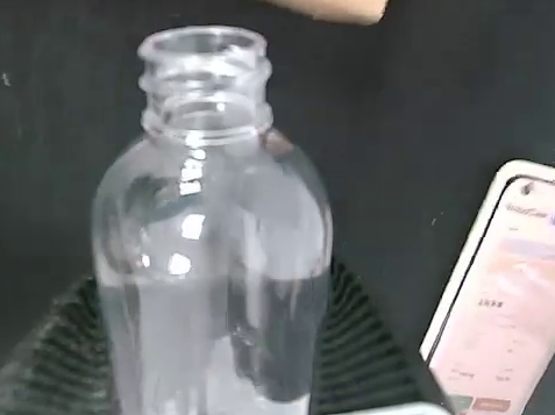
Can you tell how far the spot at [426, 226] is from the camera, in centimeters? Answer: 24.5 cm
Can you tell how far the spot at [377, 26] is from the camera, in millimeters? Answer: 205 mm
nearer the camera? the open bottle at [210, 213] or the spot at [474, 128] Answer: the open bottle at [210, 213]
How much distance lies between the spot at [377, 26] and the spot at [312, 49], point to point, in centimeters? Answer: 2.7 cm
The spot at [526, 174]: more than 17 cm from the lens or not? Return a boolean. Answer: true
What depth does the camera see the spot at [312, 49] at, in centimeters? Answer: 20.1 cm
